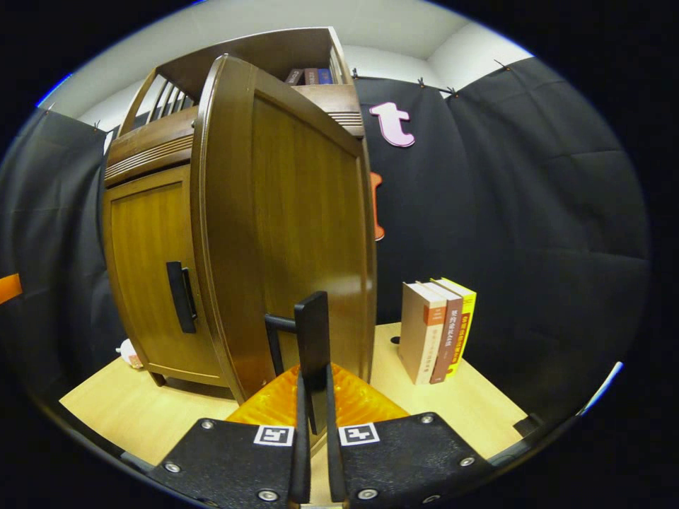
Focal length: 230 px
the spot at pixel (156, 220) further from lens than the spot at pixel (377, 129)
(yes/no)
Answer:
no
the spot at pixel (254, 373) further from lens than the spot at pixel (312, 225)
(yes/no)
Answer:
no
the spot at pixel (241, 124) further from lens than the spot at pixel (489, 267)
(yes/no)
Answer:
no
